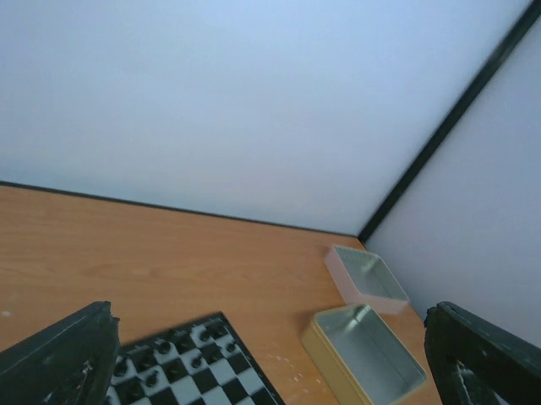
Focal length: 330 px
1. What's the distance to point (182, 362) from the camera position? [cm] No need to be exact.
Approximately 46 cm.
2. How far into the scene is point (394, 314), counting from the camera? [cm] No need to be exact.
Approximately 82 cm.
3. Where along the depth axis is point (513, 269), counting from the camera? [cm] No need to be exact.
Approximately 77 cm.
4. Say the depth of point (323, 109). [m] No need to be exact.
Approximately 0.79 m.
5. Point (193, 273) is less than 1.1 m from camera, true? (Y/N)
Y.
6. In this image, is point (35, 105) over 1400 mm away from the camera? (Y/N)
N.
